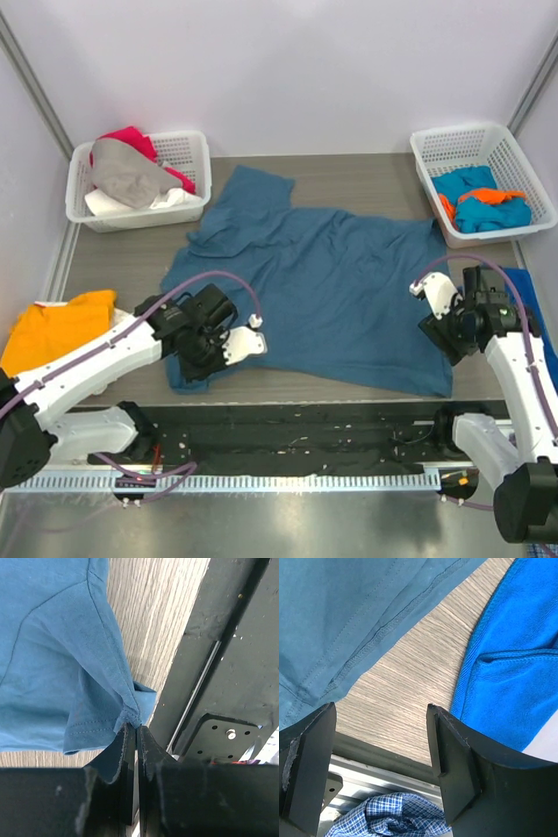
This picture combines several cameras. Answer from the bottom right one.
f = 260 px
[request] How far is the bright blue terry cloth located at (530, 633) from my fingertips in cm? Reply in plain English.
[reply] 17.2cm from the fingertips.
